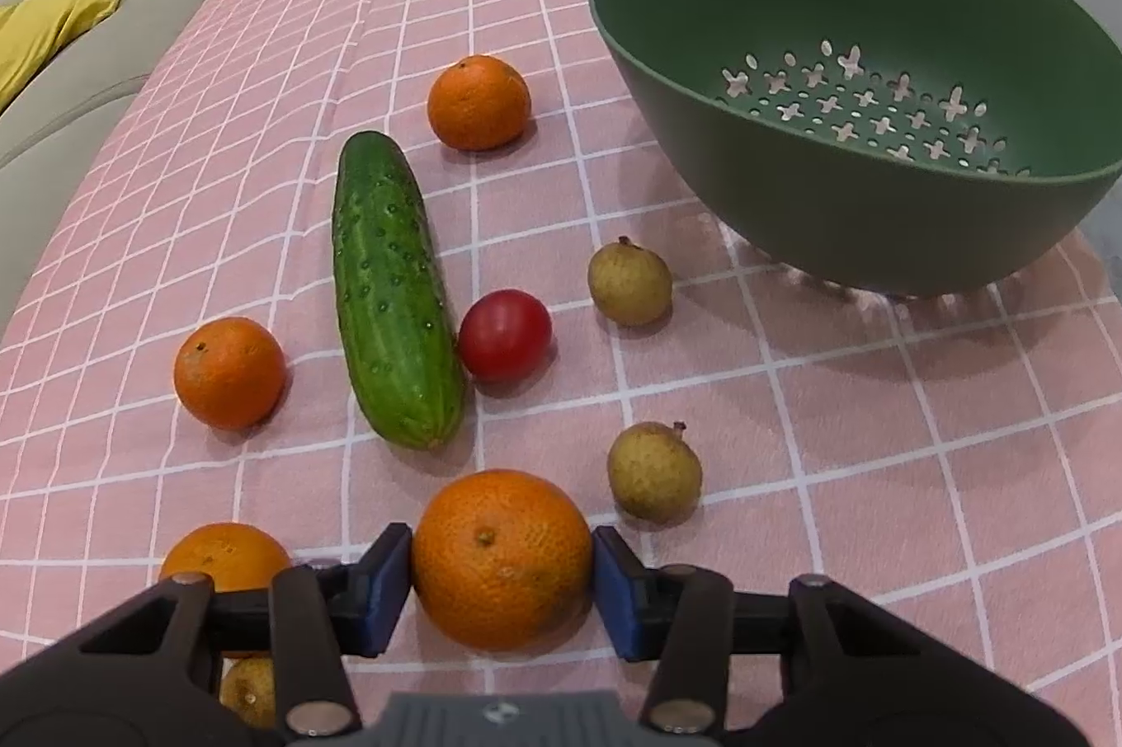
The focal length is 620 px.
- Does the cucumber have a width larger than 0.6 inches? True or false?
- true
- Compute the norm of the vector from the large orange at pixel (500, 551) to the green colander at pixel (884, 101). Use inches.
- 10 inches
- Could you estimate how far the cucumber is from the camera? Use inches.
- 7 inches
